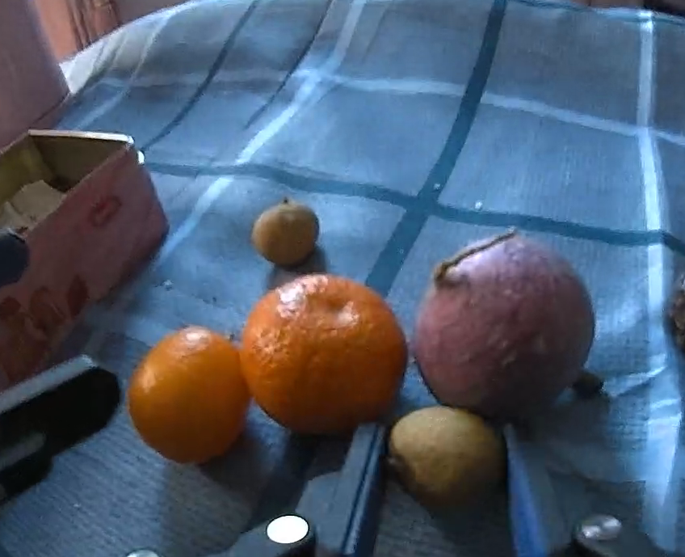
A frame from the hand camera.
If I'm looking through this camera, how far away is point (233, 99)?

Around 0.331 m.

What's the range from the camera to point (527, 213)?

Around 0.201 m.

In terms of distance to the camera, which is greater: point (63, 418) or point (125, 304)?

Point (125, 304).

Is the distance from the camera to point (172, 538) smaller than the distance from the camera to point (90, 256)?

Yes.

